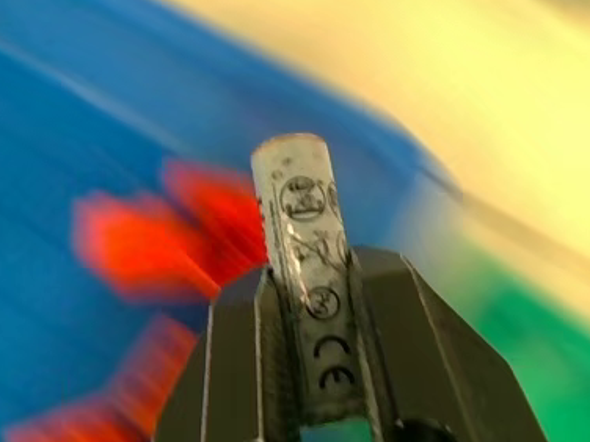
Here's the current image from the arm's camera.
Input: Along the viewing direction, how far away is point 151,232?
Output: The depth is 19.7 centimetres.
Input: In this image, which is closer: point 74,159 or point 311,159?
Output: That would be point 311,159.
Input: How far from point 311,159 is point 162,206?
Output: Roughly 10.9 centimetres.
